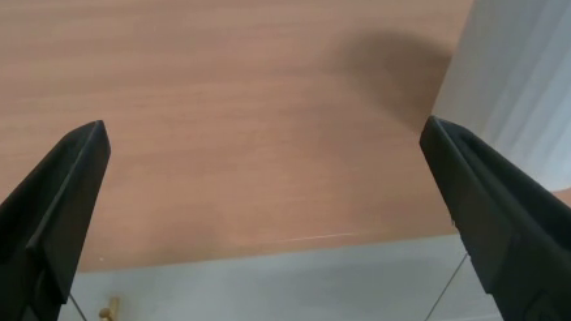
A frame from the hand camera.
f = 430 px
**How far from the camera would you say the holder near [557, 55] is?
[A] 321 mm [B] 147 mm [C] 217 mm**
A

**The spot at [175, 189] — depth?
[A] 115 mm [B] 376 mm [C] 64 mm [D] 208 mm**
B

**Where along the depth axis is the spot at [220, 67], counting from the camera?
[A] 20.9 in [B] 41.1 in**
A

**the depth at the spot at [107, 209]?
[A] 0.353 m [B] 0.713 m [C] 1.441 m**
A

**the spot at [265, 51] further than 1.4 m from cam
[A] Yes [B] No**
B

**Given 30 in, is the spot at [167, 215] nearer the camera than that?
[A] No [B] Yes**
B

